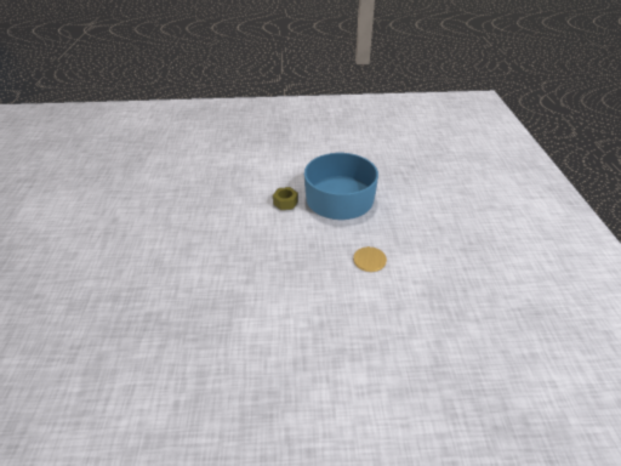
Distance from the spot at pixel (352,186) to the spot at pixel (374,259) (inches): 3.0 inches
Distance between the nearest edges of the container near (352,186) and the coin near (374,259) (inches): 1.2 inches
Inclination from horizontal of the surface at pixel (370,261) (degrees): 0°
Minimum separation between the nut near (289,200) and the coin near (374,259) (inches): 2.3 inches
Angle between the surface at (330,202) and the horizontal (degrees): 88°
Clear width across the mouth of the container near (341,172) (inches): 1.9 inches
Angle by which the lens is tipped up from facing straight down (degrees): 48°
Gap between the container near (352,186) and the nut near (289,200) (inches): 0.2 inches
